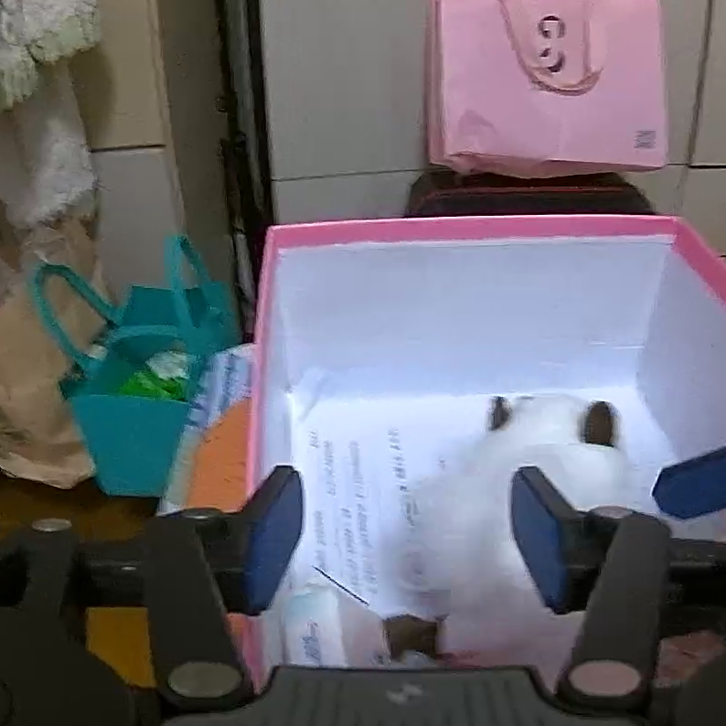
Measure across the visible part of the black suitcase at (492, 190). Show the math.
Physical span ≈ 32.6 cm
Endpoints: (409, 192), (639, 189)
Apparent span = √((639 − 409)² + (192 − 189)²) = 230 px
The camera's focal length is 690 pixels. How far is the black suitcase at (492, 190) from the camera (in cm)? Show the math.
Distance from the camera = focal length × physical span ÷ apparent span = 690 × 32.6 ÷ 230 = 97.8 cm
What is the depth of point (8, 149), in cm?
88.7
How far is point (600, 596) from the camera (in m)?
0.079
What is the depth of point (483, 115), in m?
0.839
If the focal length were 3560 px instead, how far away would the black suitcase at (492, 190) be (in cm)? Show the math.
Distance from the camera = focal length × physical span ÷ apparent span = 3560 × 32.6 ÷ 230 = 504.6 cm
